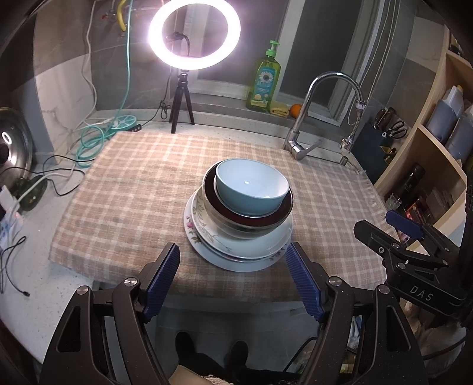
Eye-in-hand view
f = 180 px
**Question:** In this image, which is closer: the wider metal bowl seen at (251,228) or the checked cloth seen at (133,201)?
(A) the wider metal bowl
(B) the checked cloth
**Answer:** A

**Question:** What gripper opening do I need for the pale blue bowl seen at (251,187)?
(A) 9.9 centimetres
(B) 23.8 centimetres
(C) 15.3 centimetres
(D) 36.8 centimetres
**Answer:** A

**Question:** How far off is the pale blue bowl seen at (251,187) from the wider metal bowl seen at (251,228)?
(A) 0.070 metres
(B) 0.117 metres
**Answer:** A

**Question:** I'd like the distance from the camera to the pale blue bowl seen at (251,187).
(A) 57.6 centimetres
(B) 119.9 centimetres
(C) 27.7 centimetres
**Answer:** C

